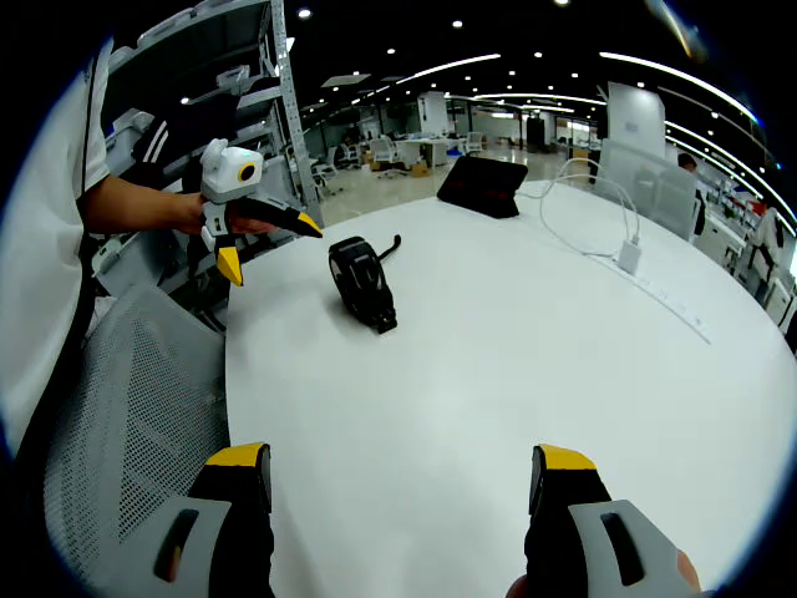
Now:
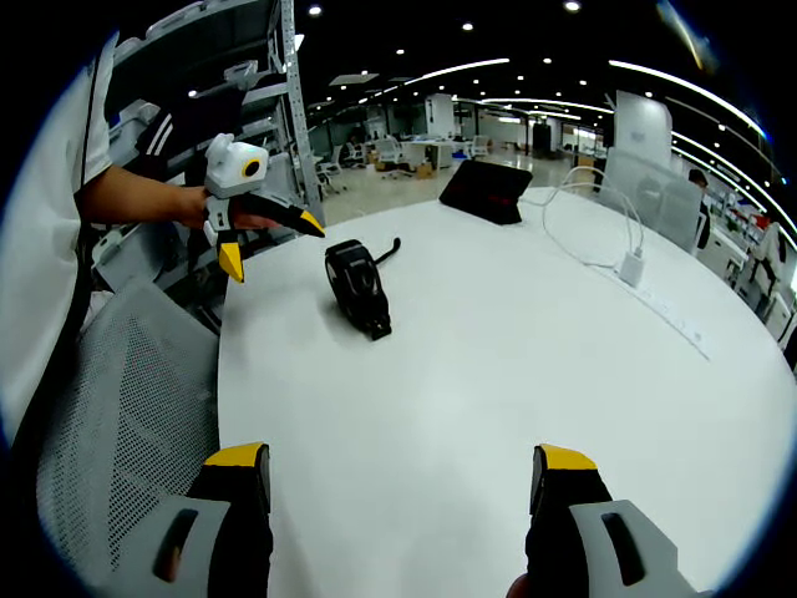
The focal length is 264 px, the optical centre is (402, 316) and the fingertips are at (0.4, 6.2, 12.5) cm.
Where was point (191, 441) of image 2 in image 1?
[200, 442]
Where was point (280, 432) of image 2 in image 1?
[284, 431]
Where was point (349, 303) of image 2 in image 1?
[354, 299]
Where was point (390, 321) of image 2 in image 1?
[395, 314]
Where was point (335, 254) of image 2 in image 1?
[339, 251]
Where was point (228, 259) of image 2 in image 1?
[227, 264]
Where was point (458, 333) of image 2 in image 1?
[462, 325]
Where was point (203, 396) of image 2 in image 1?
[211, 398]
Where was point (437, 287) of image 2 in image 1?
[439, 281]
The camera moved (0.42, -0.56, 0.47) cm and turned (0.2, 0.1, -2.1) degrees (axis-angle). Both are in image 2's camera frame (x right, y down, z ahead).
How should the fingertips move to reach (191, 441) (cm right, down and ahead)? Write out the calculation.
Match in image 1: (200, 442)
Lens distortion: too large to triangulate
Estimated depth ≈ 17.7 cm
Right of the camera ≈ -21.0 cm
Down from the camera ≈ 12.4 cm
Offset = (right, down, depth) − fingertips = (-21.0, 12.4, 17.7) − (0.4, 6.2, 12.5) = (-21.4, 6.2, 5.2) cm
Between the fingers? no
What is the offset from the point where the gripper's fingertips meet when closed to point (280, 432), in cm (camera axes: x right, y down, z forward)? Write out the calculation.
Match in image 1: (284, 431)
Lens distortion: too large to triangulate
Estimated depth ≈ 19.9 cm
Right of the camera ≈ -10.7 cm
Down from the camera ≈ 10.2 cm
Offset = (right, down, depth) − fingertips = (-10.7, 10.2, 19.9) − (0.4, 6.2, 12.5) = (-11.1, 4.0, 7.4) cm
Between the fingers? no
